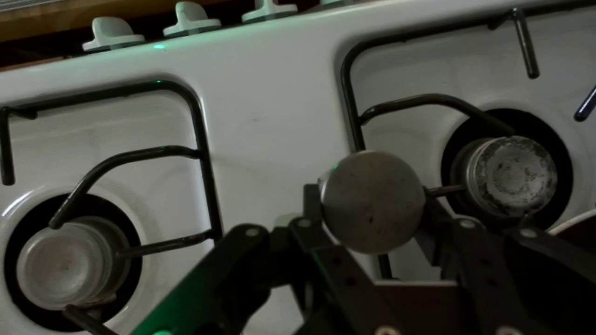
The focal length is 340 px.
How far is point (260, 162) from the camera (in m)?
0.238
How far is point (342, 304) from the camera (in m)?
0.077
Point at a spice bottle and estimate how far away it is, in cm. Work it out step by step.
Position in the image: (379, 199)
Endpoints: (349, 156), (395, 248)
Size in pixels = √((395 − 349)² + (248 − 156)²) = 103 px
Actual size ≈ 4.3 cm
Distance from the camera = focal length × actual size / size in pixels = 340 × 4.3 / 103 = 14.2 cm
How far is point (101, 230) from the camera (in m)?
0.255
